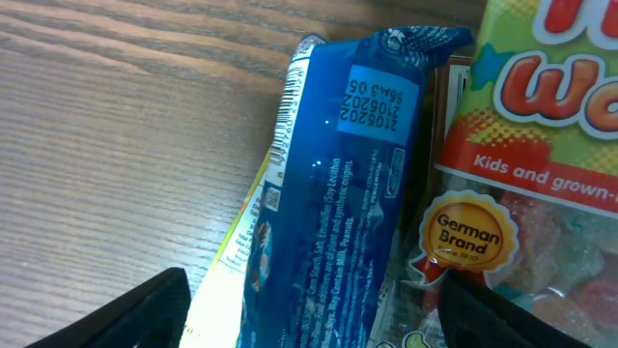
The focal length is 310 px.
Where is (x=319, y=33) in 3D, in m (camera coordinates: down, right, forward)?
(-0.067, 0.003, 0.147)

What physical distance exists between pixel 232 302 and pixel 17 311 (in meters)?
0.125

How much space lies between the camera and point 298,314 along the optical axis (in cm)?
8.6

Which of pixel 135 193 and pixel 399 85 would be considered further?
pixel 135 193

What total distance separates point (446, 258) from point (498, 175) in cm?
2.6

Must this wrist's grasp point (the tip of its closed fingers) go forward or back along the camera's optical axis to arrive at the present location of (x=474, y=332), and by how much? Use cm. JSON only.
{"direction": "back", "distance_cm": 1.9}

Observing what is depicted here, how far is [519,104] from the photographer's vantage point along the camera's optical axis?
3.07 inches

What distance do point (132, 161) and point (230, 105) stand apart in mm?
56

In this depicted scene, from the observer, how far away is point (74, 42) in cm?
15.4

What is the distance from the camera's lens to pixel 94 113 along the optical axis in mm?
154

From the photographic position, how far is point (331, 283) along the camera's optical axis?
0.085 meters

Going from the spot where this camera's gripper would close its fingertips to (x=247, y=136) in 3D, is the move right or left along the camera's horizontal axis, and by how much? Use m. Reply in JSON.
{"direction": "left", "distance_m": 0.030}

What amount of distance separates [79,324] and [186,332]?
0.247ft

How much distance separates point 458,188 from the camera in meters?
0.084

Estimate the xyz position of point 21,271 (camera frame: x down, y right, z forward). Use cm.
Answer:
(4.9, -14.8, 15.8)

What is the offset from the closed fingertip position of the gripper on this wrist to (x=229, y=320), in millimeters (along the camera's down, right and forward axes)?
(24, -32, 29)

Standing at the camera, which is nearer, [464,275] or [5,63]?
[464,275]

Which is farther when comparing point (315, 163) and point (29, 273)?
point (29, 273)

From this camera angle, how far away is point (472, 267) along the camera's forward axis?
83mm

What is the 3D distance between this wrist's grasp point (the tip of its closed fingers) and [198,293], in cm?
5.9

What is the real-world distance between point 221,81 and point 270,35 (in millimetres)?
32

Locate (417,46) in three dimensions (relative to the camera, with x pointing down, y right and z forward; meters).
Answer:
(-0.034, 0.028, 0.083)

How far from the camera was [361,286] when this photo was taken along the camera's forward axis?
87 millimetres

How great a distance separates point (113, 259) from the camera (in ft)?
0.511

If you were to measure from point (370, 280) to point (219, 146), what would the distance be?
0.098m
